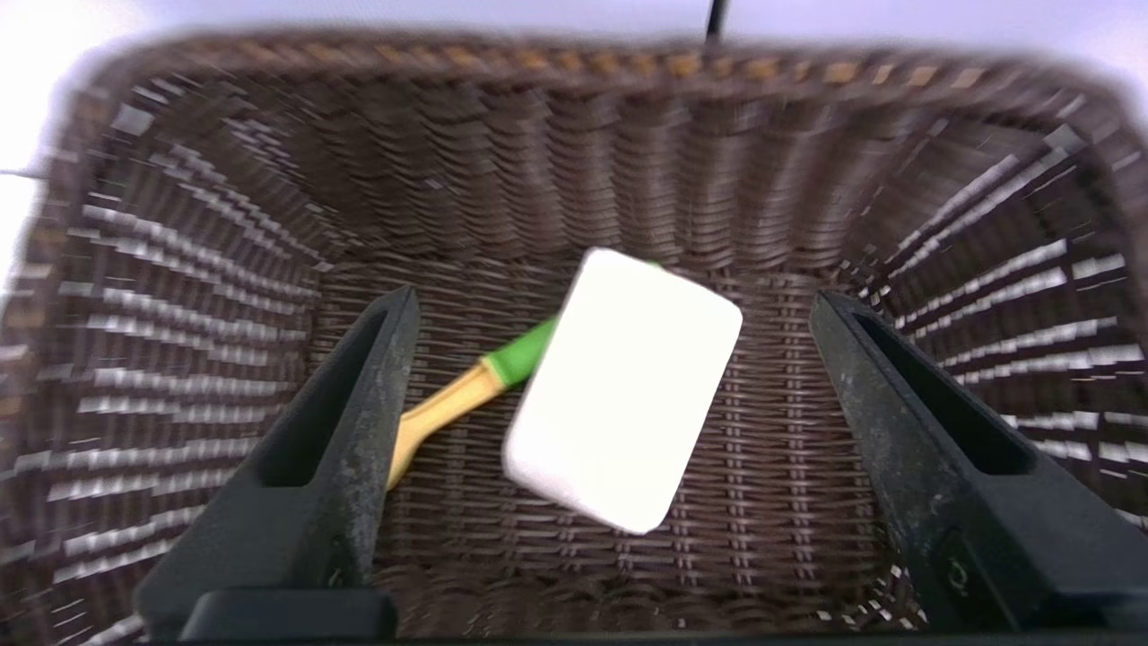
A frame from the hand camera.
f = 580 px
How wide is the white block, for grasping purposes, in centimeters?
Something like 5.9 cm.

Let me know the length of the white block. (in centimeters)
Probably 8.8 cm.

